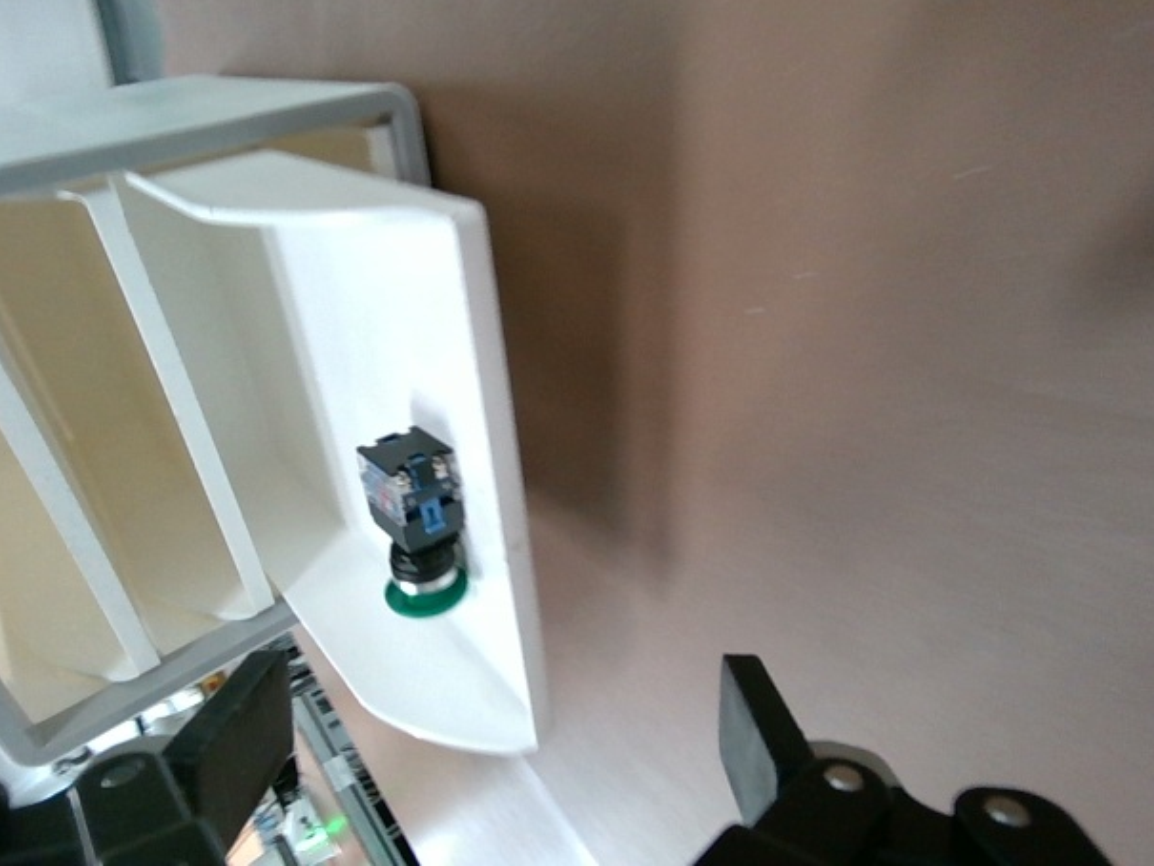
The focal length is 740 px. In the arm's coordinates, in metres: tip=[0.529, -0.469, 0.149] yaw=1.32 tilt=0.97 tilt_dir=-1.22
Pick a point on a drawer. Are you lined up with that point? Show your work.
Drawer: at (491, 409)
Spot straight below the gripper: (866, 437)
Gap right in the image ~ -0.094 m
Gap up in the image ~ 0.003 m
Image right, in the arm's axes = (cos(yaw), sin(yaw)) = (cos(1.32), sin(1.32)) = (0.248, 0.969)
Image up, in the arm's axes = (-sin(yaw), cos(yaw)) = (-0.969, 0.248)
Move = gap right * image right + gap up * image up = -0.094 * (0.248, 0.969) + 0.003 * (-0.969, 0.248) = (-0.026, -0.090) m
Target = tip + move = (0.529, -0.469) + (-0.026, -0.090) = (0.503, -0.559) m
Length of the move = sqrt((-0.026)**2 + (-0.090)**2) = 0.094 m
Lined up (within 0.02 m)? 0.094 >= 0.02, so no
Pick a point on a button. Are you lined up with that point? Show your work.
Button: at (416, 515)
Spot straight below the gripper: (866, 437)
Gap right in the image ~ -0.155 m
Gap up in the image ~ -0.082 m
Image right, in the arm's axes = (cos(yaw), sin(yaw)) = (cos(1.32), sin(1.32)) = (0.248, 0.969)
Image up, in the arm's axes = (-sin(yaw), cos(yaw)) = (-0.969, 0.248)
Move = gap right * image right + gap up * image up = -0.155 * (0.248, 0.969) + (-0.082) * (-0.969, 0.248) = (0.041, -0.171) m
Target = tip + move = (0.529, -0.469) + (0.041, -0.171) = (0.570, -0.640) m
Length of the move = sqrt(0.041**2 + (-0.171)**2) = 0.176 m
Lined up (within 0.02 m)? 0.176 >= 0.02, so no
